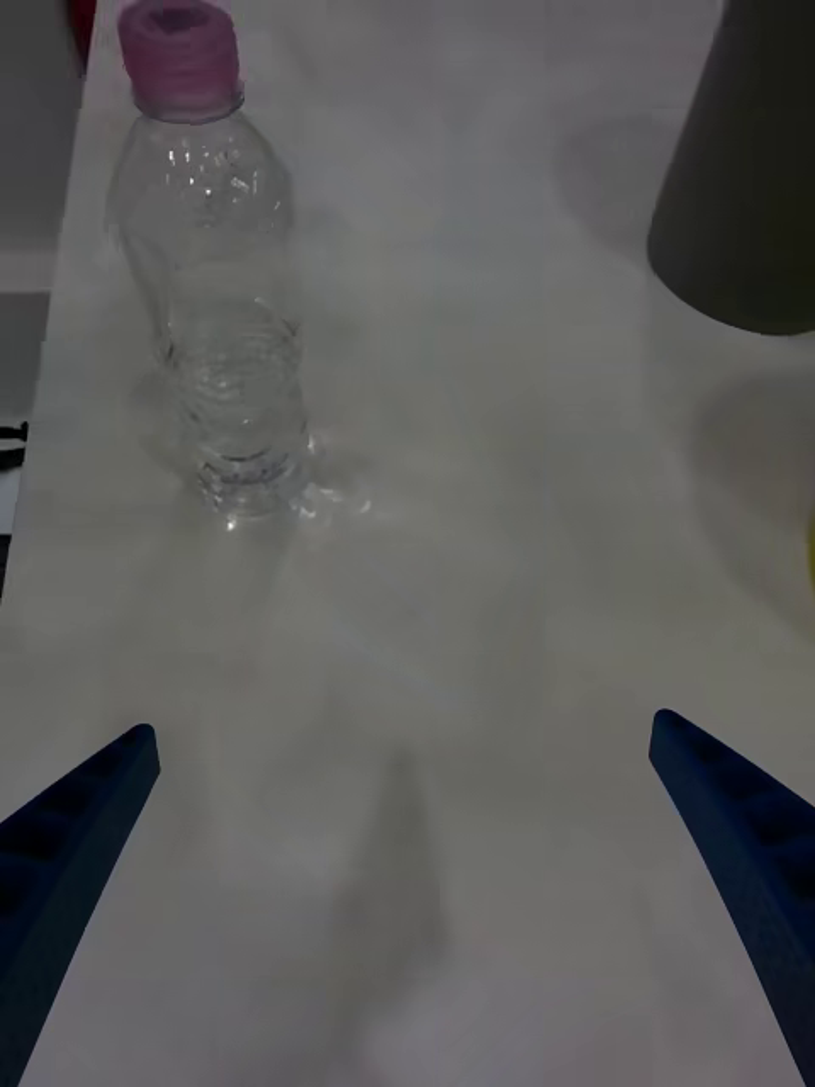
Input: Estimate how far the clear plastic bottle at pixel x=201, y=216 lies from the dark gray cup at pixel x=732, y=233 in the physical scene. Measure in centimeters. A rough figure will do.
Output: 37 centimeters
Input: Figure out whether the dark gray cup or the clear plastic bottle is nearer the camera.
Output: the clear plastic bottle
